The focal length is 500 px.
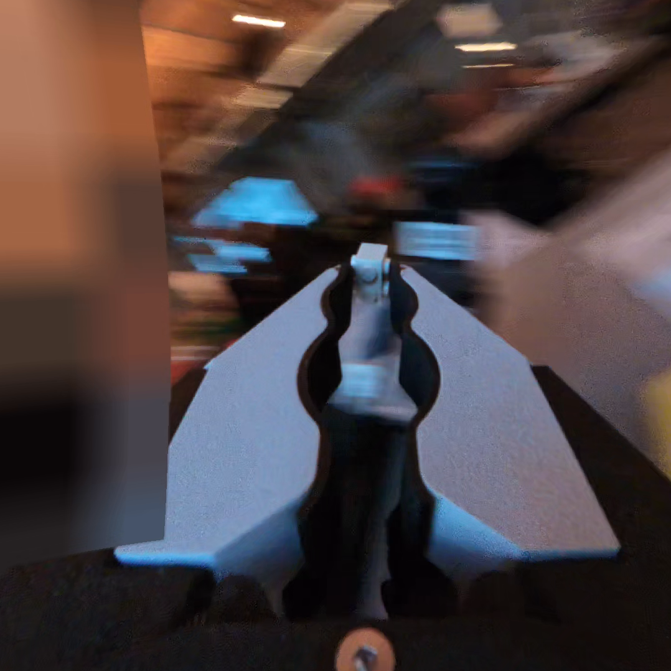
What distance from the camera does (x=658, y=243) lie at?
0.446 meters

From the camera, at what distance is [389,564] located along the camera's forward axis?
1.099ft

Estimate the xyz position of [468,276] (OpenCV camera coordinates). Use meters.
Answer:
(0.094, -0.041, 0.336)

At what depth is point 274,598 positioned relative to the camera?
75mm

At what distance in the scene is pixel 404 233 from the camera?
342mm

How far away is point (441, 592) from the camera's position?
286 millimetres

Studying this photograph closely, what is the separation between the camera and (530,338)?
465 millimetres

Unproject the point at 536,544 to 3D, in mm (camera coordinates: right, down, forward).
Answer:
(27, 27, 64)

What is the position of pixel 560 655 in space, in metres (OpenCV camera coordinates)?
(0.023, 0.032, 0.050)

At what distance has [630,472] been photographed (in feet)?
0.235

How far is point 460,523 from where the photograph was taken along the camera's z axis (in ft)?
0.222

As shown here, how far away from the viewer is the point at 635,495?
69mm
